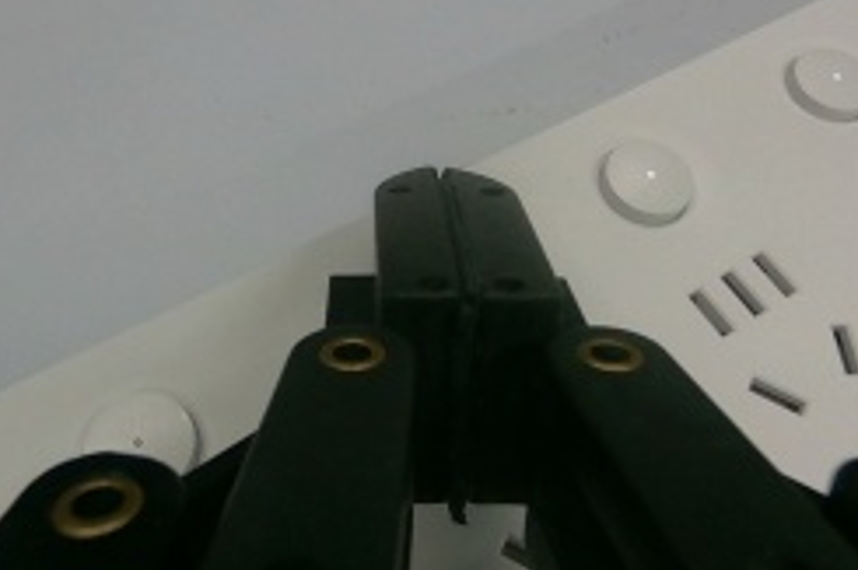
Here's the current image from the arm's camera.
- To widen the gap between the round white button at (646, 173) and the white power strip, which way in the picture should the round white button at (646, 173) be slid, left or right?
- Left
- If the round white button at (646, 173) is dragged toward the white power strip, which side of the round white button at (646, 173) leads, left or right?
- Right
